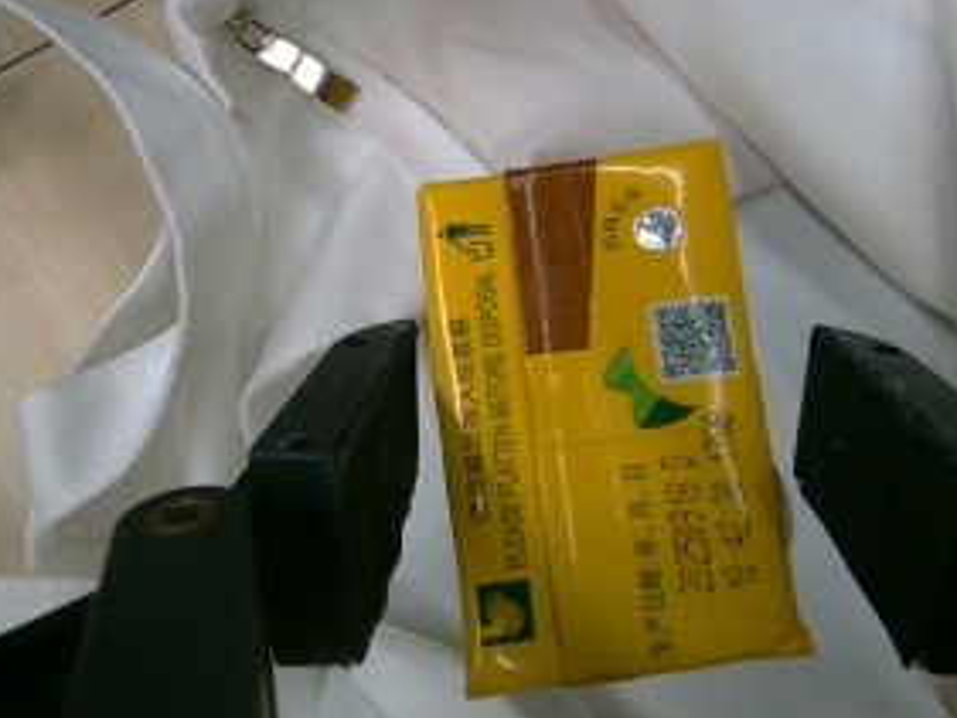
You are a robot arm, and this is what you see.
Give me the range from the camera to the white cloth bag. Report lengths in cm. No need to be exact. 18 cm
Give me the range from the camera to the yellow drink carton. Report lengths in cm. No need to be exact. 9 cm
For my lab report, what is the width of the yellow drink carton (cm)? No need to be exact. 4 cm
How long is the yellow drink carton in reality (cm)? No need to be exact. 6 cm
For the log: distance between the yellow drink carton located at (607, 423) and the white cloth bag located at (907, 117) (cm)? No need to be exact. 13 cm
